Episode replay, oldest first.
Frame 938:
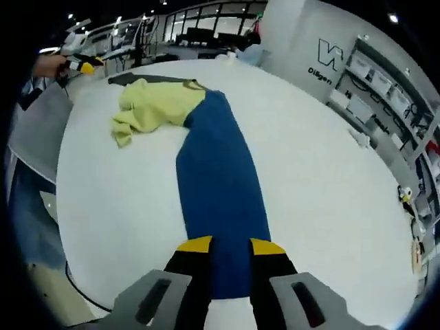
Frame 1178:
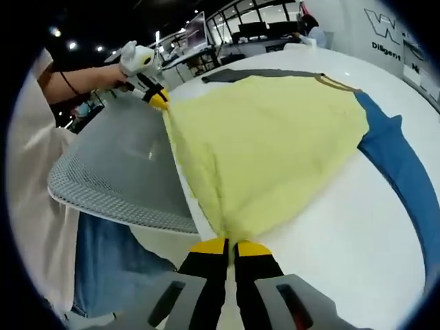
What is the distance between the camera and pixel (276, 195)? 0.137 m
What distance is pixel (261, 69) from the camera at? 0.414 m
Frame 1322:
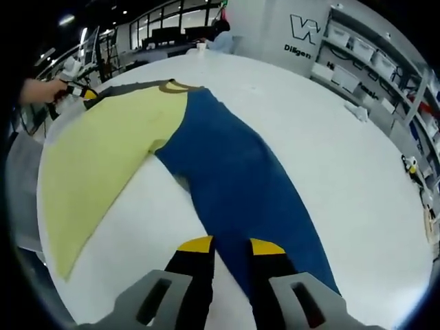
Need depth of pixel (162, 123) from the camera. 0.210 m
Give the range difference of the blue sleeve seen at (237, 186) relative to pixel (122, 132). -0.040 m
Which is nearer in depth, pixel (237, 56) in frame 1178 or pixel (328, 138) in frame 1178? Pixel (328, 138) in frame 1178
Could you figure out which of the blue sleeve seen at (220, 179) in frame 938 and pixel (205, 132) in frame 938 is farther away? Pixel (205, 132) in frame 938
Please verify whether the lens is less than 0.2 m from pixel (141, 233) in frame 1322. Yes
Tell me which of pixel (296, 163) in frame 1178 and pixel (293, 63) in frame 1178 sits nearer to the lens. Pixel (296, 163) in frame 1178
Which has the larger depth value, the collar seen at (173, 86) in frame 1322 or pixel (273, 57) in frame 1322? Pixel (273, 57) in frame 1322
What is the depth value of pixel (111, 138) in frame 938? 0.204 m
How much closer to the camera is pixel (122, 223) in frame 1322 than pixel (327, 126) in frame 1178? 0.058 m
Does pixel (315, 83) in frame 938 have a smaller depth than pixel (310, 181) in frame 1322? No
